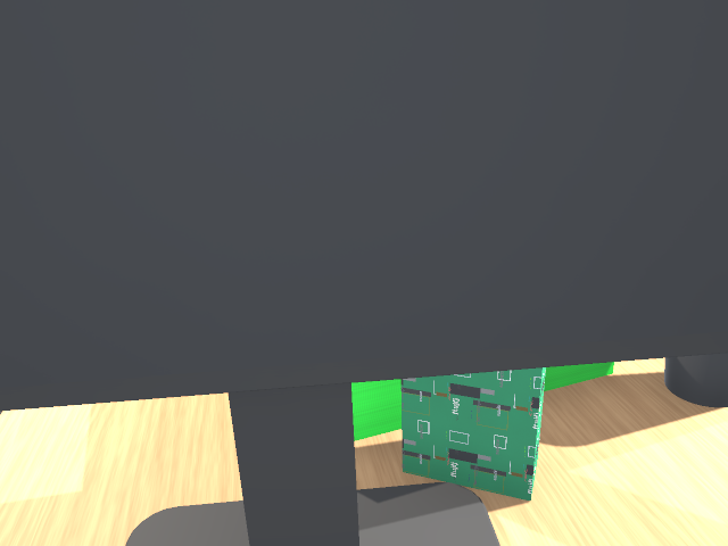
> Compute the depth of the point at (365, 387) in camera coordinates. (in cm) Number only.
43.7
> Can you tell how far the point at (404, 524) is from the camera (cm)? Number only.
35.9
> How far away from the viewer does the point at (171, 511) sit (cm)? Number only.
37.7
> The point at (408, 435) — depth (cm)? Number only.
40.2
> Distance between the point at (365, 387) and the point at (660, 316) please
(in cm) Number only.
22.9
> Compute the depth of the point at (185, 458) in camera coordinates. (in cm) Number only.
43.9
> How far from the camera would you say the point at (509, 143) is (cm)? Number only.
22.4
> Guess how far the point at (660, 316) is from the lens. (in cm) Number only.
25.8
